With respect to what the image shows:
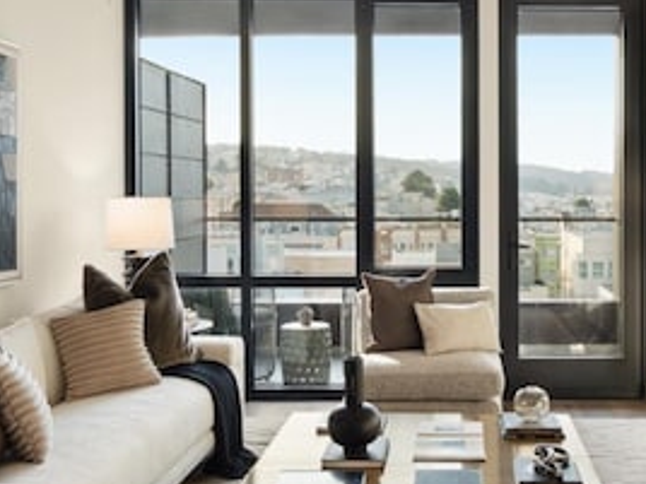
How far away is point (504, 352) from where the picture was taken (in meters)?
5.99

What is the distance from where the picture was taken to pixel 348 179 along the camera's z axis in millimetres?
6146

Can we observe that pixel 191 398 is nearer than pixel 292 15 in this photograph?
Yes

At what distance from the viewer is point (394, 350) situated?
5.15 meters

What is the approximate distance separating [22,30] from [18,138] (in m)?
0.55

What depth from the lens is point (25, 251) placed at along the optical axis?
4744mm

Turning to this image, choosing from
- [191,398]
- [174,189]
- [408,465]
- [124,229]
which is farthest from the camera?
[174,189]

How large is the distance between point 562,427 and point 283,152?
10.1 feet

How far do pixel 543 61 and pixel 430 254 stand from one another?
145cm

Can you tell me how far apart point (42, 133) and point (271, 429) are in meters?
2.02

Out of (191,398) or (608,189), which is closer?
(191,398)

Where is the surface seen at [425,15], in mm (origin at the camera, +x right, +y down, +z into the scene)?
(672, -1469, 6078)

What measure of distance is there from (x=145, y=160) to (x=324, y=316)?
153 cm

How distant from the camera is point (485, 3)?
5.88 metres

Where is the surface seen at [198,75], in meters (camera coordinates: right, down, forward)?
(-0.80, -1.08, 6.27)

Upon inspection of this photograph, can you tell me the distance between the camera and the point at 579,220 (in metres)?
5.97

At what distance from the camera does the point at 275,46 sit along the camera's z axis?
6200mm

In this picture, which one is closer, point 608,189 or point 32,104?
point 32,104

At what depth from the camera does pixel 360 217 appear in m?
6.11

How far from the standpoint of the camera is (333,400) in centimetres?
609

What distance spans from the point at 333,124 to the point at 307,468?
128 inches

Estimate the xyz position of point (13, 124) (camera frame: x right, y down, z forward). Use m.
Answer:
(-1.44, -0.55, 4.60)

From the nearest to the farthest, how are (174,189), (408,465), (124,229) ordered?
1. (408,465)
2. (124,229)
3. (174,189)
